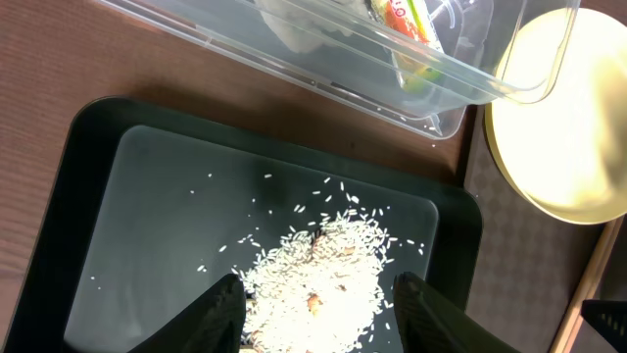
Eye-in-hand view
1. Distance, please: fingertips to the black tray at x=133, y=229.
174mm.
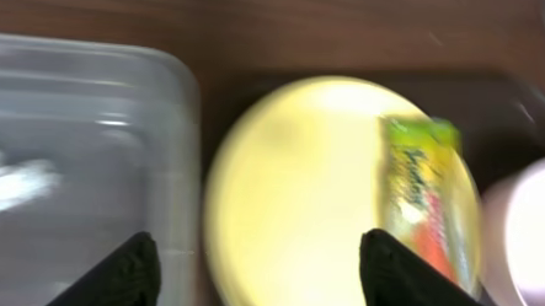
2. Distance, please: fingertips to the yellow plate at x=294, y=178.
178mm.
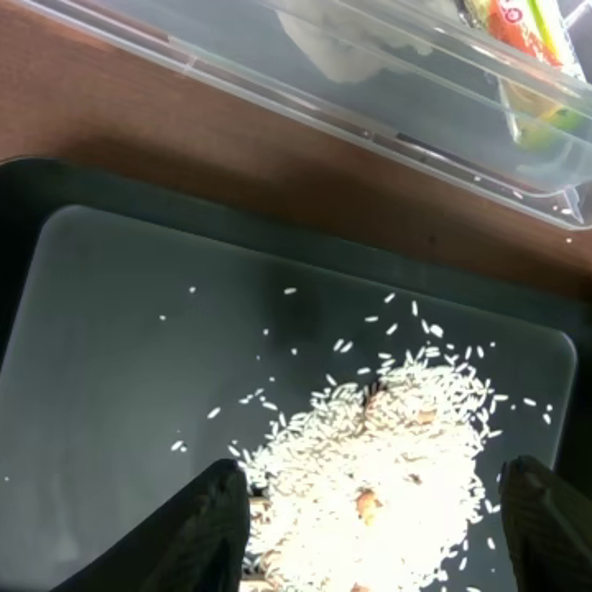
3. Distance, please: fingertips to the black tray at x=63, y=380.
173mm.
